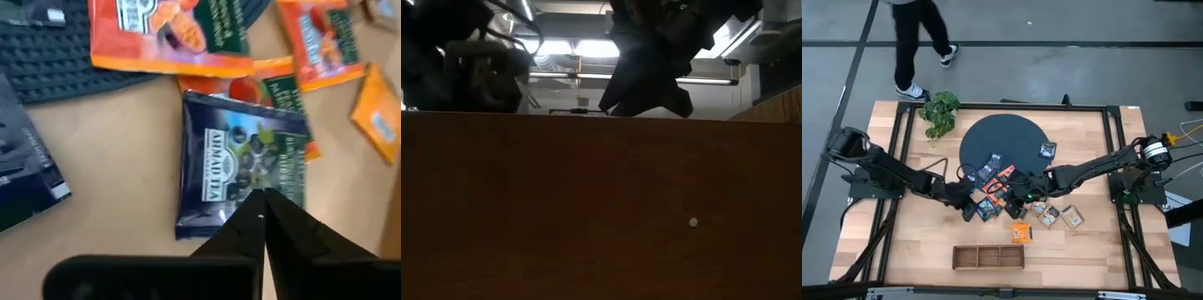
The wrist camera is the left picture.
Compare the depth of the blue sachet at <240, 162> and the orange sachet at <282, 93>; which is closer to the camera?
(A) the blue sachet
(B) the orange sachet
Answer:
A
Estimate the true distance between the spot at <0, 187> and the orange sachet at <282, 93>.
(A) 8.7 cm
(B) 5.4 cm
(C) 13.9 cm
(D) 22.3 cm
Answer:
C
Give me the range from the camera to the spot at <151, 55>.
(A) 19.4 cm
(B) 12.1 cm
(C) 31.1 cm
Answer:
B
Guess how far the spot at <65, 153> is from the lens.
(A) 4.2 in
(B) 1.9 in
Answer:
A
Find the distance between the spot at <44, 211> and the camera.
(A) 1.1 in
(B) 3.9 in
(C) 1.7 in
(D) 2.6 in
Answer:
B
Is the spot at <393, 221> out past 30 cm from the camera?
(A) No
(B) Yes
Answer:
A
